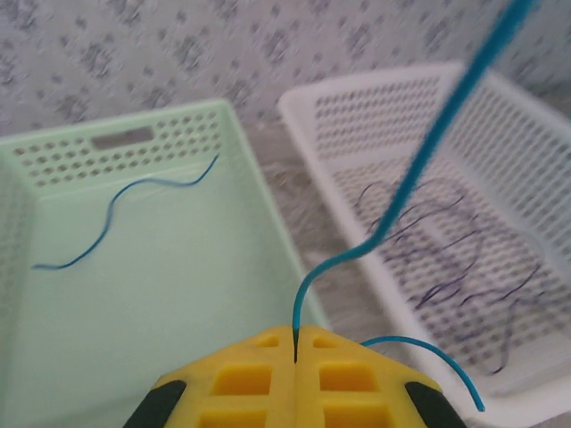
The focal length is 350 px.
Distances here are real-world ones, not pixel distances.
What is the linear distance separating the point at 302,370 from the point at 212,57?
477 millimetres

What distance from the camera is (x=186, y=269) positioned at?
13.79 inches

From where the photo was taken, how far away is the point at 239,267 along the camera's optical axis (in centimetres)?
35.1

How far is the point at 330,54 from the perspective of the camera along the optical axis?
49.1cm

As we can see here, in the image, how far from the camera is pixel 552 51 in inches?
21.57

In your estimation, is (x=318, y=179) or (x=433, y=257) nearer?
(x=318, y=179)

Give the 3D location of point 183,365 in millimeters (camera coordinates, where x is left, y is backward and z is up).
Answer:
(89, -291, -126)

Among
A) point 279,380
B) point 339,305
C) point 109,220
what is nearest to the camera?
point 279,380

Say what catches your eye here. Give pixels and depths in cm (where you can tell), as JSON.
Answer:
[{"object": "blue cable", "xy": [419, 170]}, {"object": "white basket", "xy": [384, 82], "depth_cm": 40.6}, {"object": "dark cables", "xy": [428, 227]}]

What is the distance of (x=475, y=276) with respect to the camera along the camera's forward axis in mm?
342

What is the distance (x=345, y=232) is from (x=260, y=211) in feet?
0.36

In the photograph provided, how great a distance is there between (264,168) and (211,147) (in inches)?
2.84

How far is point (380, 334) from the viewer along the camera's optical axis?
0.31m

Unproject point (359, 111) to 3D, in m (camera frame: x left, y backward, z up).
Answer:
(-0.084, -0.417, 0.124)

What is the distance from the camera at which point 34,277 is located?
34.1 centimetres

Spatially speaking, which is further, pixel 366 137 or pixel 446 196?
pixel 366 137

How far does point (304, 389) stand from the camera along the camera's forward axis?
6.1 cm

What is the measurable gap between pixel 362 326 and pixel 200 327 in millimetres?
146
